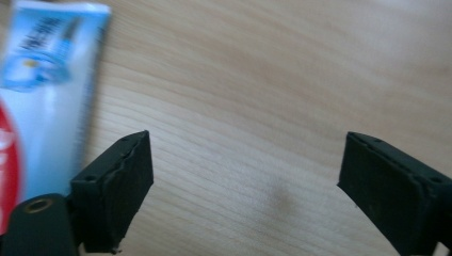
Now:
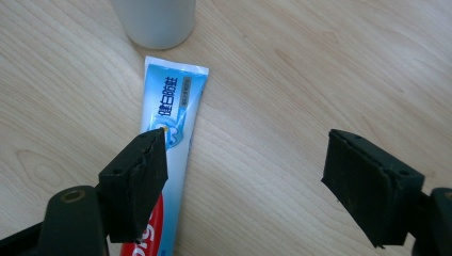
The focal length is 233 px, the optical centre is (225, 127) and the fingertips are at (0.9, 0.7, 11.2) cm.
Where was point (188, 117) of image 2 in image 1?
[76, 53]
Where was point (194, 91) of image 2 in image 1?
[87, 27]
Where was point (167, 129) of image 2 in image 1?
[37, 64]
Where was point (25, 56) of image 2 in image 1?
out of view
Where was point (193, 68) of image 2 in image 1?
[86, 8]
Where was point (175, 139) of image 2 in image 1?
[53, 77]
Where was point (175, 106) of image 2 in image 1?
[53, 40]
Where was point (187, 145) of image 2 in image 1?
[79, 90]
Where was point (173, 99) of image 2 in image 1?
[51, 34]
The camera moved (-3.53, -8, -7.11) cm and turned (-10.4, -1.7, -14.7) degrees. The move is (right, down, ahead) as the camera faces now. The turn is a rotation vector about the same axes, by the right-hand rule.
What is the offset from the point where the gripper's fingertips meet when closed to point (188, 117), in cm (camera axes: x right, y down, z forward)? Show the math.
In image 1: (76, 53)
Lens distortion: small
Without the rotation = (76, 53) rotated by (10.4, 1.7, 14.7) degrees = (103, -33)
Parallax in y = -33 - 117 = -150 px
Pixels from centre = -33 - 127 = -160 px
Depth = (focal length * move down - pixels from centre * move ahead) / parallax = (233 * (-8) - (-160) * (-7.11)) / (-150) = (-1864 - 1137.6) / (-150) = -3001.6 / (-150) = 20.0 cm
Right of the camera = (x - centre x) * depth / focal length = (188 - 225) * 20.0 / 233 = -3.2 cm
Down from the camera = (y - centre y) * depth / focal length = (117 - 127) * 20.0 / 233 = -0.9 cm
From the fingertips = (right, down, depth) - fingertips = (-3.2, -0.9, 20.0) - (0.9, 0.7, 11.2) = (-4.1, -1.6, 8.8) cm
Between the fingers? no
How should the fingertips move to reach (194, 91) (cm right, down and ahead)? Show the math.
In image 1: (87, 27)
Lens distortion: small
Without the rotation = (87, 27) rotated by (10.4, 1.7, 14.7) degrees = (119, -61)
Parallax in y = -61 - 91 = -152 px
Pixels from centre = -61 - 127 = -188 px
Depth = (focal length * move down - pixels from centre * move ahead) / parallax = (233 * (-8) - (-188) * (-7.11)) / (-152) = (-1864 - 1336.68) / (-152) = -3200.68 / (-152) = 21.1 cm
Right of the camera = (x - centre x) * depth / focal length = (194 - 225) * 21.1 / 233 = -2.8 cm
Down from the camera = (y - centre y) * depth / focal length = (91 - 127) * 21.1 / 233 = -3.3 cm
From the fingertips = (right, down, depth) - fingertips = (-2.8, -3.3, 21.1) - (0.9, 0.7, 11.2) = (-3.7, -4.0, 9.9) cm
Between the fingers? no
